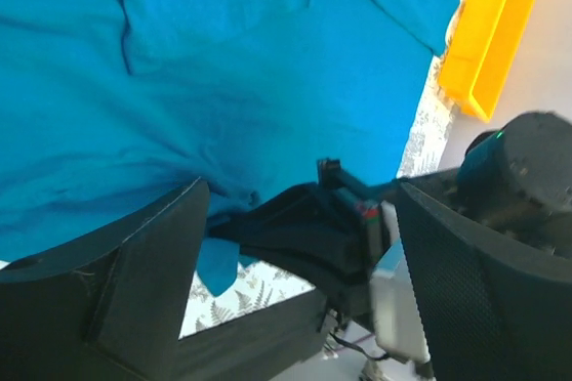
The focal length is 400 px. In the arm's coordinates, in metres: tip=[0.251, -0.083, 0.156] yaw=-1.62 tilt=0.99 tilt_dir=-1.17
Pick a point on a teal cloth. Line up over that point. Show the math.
Teal cloth: at (231, 38)
Where the gripper would land: (94, 98)
Offset right in the image: about 0.104 m
Offset up in the image: about 0.012 m
Image right, in the arm's axes = (cos(yaw), sin(yaw)) = (cos(-1.62), sin(-1.62)) = (-0.049, -0.999)
Image up, in the arm's axes = (-sin(yaw), cos(yaw)) = (0.999, -0.049)
Move = offset right * image right + offset up * image up = 0.104 * (-0.049, -0.999) + 0.012 * (0.999, -0.049) = (0.007, -0.104) m
Goal = tip + move = (0.251, -0.083) + (0.007, -0.104) = (0.258, -0.187) m
Distance to move = sqrt(0.007^2 + (-0.104)^2) = 0.104 m
Already lined up (within 0.02 m)? 0.104 >= 0.02, so no
